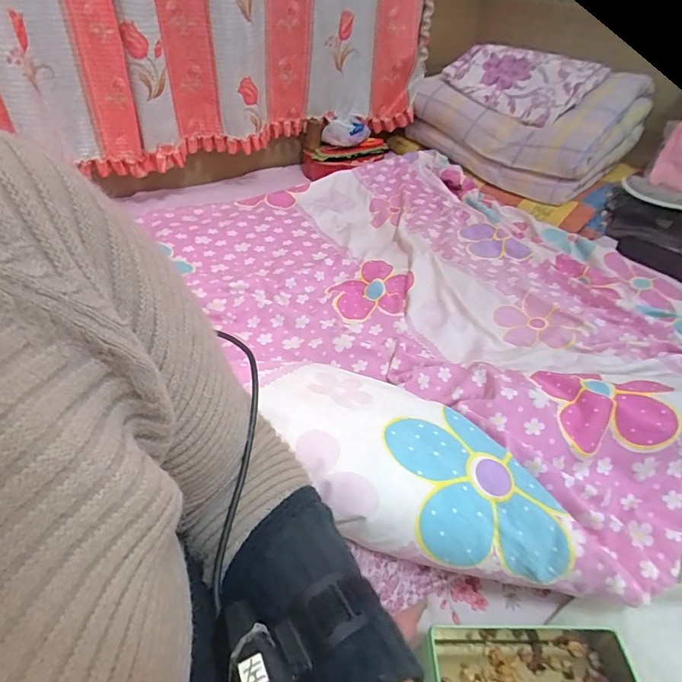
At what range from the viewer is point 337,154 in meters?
1.409

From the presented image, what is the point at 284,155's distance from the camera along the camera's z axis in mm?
1528

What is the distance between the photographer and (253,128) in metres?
1.264

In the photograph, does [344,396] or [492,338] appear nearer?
[344,396]

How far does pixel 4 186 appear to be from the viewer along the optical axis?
0.155m

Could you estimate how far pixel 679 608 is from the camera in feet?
1.744

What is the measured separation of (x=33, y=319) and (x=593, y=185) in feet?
4.733

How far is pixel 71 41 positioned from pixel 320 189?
64.9 cm

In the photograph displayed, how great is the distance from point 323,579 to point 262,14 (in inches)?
52.33

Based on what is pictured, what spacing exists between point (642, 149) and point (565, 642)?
144.3cm

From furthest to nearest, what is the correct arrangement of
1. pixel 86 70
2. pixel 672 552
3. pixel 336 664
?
1. pixel 86 70
2. pixel 672 552
3. pixel 336 664

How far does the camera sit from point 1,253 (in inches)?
5.77

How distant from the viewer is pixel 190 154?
1309mm

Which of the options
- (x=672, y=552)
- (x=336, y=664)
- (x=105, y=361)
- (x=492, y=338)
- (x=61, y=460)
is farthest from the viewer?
(x=492, y=338)

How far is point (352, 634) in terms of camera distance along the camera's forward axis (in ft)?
0.818

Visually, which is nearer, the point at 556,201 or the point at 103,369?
the point at 103,369

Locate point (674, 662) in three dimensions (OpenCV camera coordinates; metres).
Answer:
(0.373, 0.360, 0.490)

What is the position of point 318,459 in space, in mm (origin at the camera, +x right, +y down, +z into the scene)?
(-22, 116, 428)

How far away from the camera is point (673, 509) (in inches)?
21.79

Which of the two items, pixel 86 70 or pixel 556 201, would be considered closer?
pixel 86 70

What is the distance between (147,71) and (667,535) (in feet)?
4.208

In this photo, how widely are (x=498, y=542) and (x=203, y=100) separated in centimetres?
127.9

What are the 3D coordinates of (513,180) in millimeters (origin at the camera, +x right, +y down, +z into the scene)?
(522, -487, 1326)
